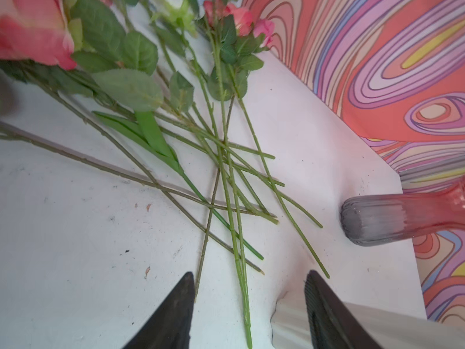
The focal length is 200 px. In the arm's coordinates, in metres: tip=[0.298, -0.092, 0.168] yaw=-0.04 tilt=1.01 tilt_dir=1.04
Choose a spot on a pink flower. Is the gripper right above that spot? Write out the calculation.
Pink flower: pixel (19, 29)
Where the gripper would land: (158, 268)
Offset right in the picture ~ -0.136 m
Offset up in the picture ~ 0.151 m
Picture right, in the arm's axes = (cos(yaw), sin(yaw)) = (cos(-0.04), sin(-0.04)) = (0.999, -0.040)
Picture up, in the arm's axes = (-sin(yaw), cos(yaw)) = (0.040, 0.999)
Move = offset right * picture right + offset up * picture up = -0.136 * (0.999, -0.040) + 0.151 * (0.040, 0.999) = (-0.130, 0.156) m
Goal = tip + move = (0.298, -0.092) + (-0.130, 0.156) = (0.168, 0.064) m
Distance to move = sqrt((-0.130)**2 + 0.156**2) = 0.203 m
Lined up (within 0.02 m)? 0.203 >= 0.02, so no
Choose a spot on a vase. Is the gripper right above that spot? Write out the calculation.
Vase: pixel (389, 217)
Where the gripper would land: (158, 268)
Offset right in the picture ~ 0.376 m
Offset up in the picture ~ 0.073 m
Picture right, in the arm's axes = (cos(yaw), sin(yaw)) = (cos(-0.04), sin(-0.04)) = (0.999, -0.040)
Picture up, in the arm's axes = (-sin(yaw), cos(yaw)) = (0.040, 0.999)
Move = offset right * picture right + offset up * picture up = 0.376 * (0.999, -0.040) + 0.073 * (0.040, 0.999) = (0.379, 0.058) m
Goal = tip + move = (0.298, -0.092) + (0.379, 0.058) = (0.677, -0.034) m
Distance to move = sqrt(0.379**2 + 0.058**2) = 0.383 m
Lined up (within 0.02 m)? 0.383 >= 0.02, so no
